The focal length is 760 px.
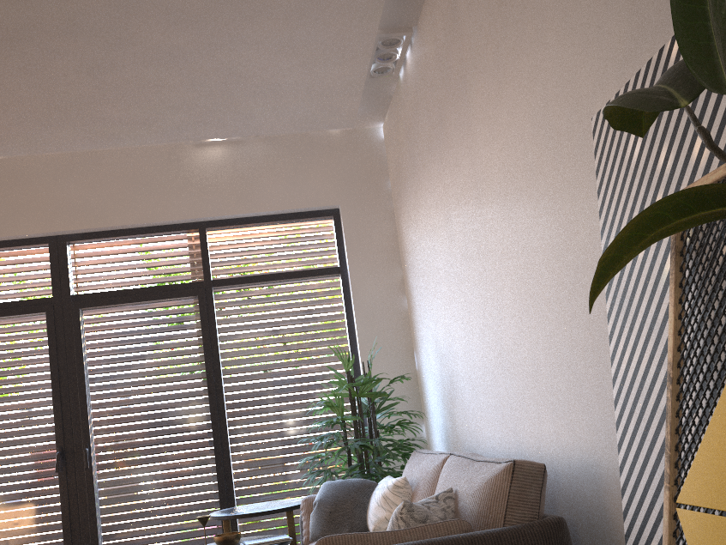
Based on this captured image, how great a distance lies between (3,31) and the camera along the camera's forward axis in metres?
4.14

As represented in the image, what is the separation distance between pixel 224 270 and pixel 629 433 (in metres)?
4.47

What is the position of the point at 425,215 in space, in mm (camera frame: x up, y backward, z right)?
(382, -5199, 426)

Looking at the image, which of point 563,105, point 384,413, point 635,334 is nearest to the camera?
point 635,334

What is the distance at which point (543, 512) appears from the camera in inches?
109

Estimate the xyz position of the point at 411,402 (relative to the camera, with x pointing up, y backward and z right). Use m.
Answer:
(-1.04, -6.02, 0.39)

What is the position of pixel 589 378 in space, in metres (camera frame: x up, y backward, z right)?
(-0.39, -2.78, 0.83)

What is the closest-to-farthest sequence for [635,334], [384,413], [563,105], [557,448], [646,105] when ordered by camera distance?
[646,105], [635,334], [563,105], [557,448], [384,413]

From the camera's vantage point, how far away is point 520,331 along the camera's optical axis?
3487 mm

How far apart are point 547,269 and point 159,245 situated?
397cm

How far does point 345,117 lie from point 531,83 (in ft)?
9.59

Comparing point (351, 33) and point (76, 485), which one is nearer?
point (351, 33)

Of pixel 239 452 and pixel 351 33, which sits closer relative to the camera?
pixel 351 33

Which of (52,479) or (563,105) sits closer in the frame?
(563,105)

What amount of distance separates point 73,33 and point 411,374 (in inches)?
135

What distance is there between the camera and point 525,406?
138 inches

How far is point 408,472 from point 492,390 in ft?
2.45

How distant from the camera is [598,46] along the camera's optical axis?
2.49m

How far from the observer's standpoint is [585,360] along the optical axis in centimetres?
280

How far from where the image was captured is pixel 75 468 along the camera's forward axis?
18.8ft

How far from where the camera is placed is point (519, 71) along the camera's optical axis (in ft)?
10.5

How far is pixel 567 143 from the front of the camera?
9.17 ft

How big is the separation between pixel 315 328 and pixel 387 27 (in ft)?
8.08
